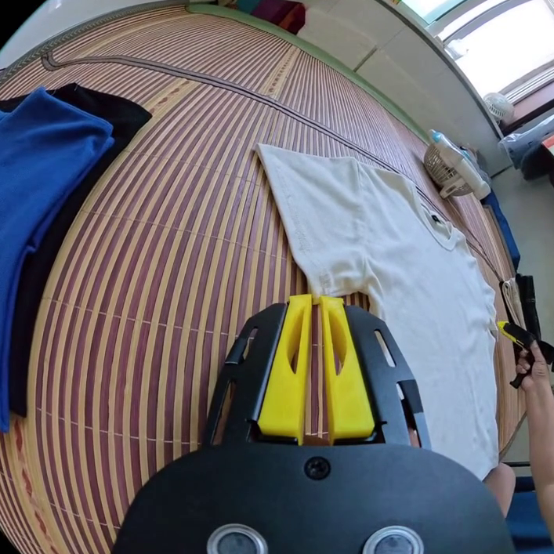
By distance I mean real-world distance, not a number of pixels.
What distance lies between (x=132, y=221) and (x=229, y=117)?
21.3 cm

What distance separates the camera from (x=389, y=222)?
30.8 centimetres

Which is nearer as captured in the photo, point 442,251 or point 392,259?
point 392,259

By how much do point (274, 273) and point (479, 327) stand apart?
21.56 inches

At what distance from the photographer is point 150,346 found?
0.14 metres

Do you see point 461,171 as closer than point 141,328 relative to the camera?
No

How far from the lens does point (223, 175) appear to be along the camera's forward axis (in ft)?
0.73

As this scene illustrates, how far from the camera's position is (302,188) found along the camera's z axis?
0.26 m

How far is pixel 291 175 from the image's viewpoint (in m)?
0.26

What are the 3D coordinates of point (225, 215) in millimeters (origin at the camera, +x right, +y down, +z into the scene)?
(-49, -58, 205)

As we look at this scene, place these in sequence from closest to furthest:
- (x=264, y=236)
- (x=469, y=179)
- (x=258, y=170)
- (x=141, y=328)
(x=141, y=328)
(x=264, y=236)
(x=258, y=170)
(x=469, y=179)

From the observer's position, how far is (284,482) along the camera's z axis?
0.122 ft

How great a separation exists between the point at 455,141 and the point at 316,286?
1880 mm

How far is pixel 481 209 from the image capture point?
1.03 meters

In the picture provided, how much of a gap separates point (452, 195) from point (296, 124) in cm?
75.5

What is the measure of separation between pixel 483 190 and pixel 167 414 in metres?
1.02

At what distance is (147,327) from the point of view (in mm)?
142

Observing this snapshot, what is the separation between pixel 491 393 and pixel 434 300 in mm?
375

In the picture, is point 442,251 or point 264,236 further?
point 442,251

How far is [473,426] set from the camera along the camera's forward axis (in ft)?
0.88

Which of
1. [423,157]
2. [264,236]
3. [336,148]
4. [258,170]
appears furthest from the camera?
[423,157]

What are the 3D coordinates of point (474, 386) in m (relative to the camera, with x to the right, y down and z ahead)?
(0.408, 0.223, 0.303)

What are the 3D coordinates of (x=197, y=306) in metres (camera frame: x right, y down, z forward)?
(-0.060, 0.021, 0.162)
